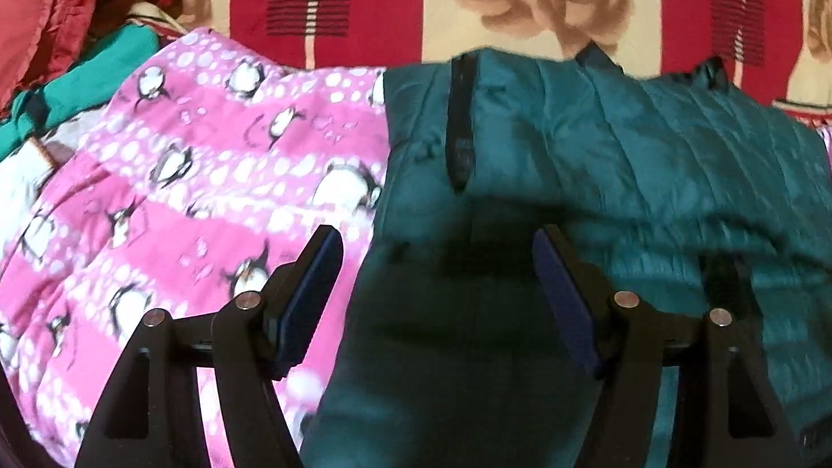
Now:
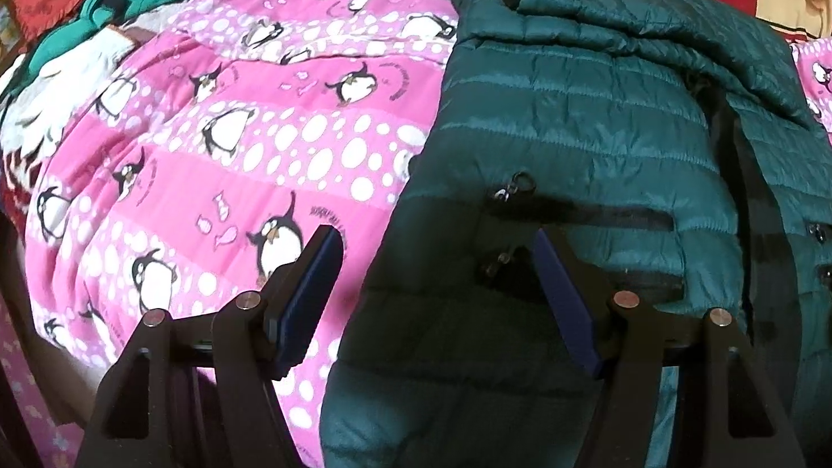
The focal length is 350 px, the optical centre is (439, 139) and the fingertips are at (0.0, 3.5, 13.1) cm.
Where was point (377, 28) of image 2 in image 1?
[285, 187]
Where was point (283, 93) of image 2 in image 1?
[183, 270]
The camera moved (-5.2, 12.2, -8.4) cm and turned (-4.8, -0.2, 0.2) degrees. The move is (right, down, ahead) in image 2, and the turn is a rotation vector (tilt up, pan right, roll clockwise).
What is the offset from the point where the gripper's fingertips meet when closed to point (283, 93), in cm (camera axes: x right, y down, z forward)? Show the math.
In image 1: (183, 270)
Lens distortion: too large to triangulate
Depth ~ 28.1 cm
Right of the camera ~ -13.6 cm
Down from the camera ~ -4.0 cm
From the fingertips = (right, down, depth) - fingertips = (-13.6, -4.0, 28.1) - (0.0, 3.5, 13.1) = (-13.6, -7.5, 15.0) cm
If I closed now, would that point be between the fingertips? no
